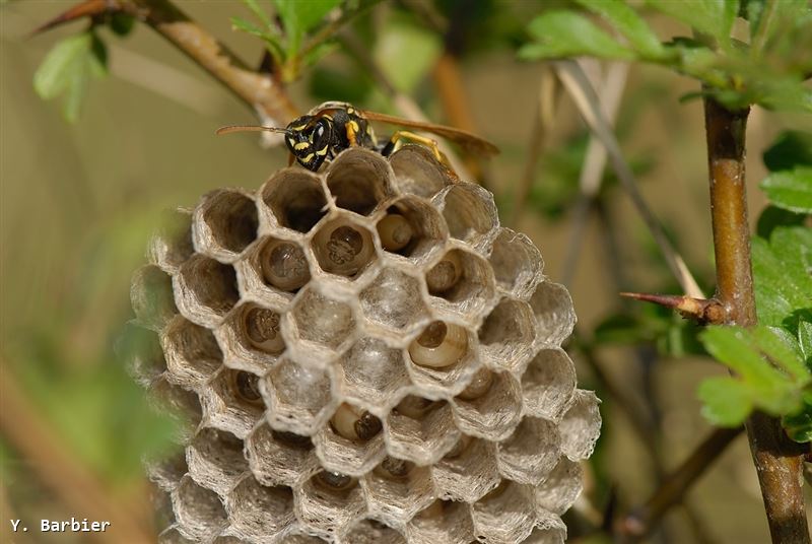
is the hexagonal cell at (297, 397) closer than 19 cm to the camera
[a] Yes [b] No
[a] Yes

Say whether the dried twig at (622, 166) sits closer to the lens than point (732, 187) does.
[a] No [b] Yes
[a] No

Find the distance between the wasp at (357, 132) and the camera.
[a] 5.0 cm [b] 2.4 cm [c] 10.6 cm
[c] 10.6 cm

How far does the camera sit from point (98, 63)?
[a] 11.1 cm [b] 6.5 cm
[a] 11.1 cm

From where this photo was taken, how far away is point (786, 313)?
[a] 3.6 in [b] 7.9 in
[a] 3.6 in

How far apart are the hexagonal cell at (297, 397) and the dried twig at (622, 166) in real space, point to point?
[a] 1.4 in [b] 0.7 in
[a] 1.4 in

